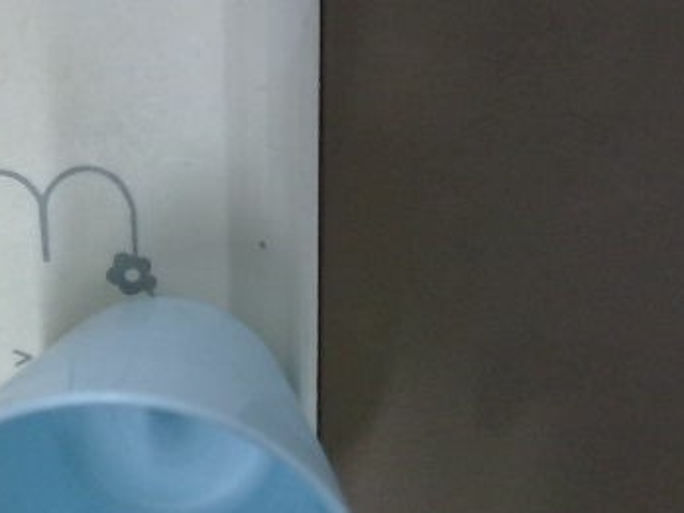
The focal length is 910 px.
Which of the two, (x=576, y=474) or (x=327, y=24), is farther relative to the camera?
(x=576, y=474)

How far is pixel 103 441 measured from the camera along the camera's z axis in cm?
20.3

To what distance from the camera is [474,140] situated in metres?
0.200

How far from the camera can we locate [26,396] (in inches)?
4.80

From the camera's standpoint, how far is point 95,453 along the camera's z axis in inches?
7.98

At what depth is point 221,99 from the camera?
0.623 ft

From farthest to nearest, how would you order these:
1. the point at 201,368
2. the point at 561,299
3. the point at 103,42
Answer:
1. the point at 561,299
2. the point at 103,42
3. the point at 201,368

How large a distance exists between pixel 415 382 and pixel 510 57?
0.074m

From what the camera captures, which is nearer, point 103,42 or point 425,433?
point 103,42

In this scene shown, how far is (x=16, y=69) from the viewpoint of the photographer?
0.605ft

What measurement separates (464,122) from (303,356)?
0.200 feet

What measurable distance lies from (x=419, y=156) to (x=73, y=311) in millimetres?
83

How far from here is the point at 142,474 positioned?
8.11 inches

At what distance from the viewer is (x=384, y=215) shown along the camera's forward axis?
20.2cm

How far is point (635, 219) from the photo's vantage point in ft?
0.680

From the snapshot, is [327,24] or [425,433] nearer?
[327,24]

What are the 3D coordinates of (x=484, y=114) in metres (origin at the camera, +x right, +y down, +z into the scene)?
(0.030, -0.030, 0.199)

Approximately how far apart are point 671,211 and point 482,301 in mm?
45

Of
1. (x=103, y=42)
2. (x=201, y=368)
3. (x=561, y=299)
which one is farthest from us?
(x=561, y=299)

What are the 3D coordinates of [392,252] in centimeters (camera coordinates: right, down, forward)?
(1.1, -0.1, 20.4)

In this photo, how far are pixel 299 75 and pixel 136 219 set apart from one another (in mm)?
47

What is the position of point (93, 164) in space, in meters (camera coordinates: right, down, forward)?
(-0.053, -0.020, 0.191)

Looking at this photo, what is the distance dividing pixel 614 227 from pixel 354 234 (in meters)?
0.057
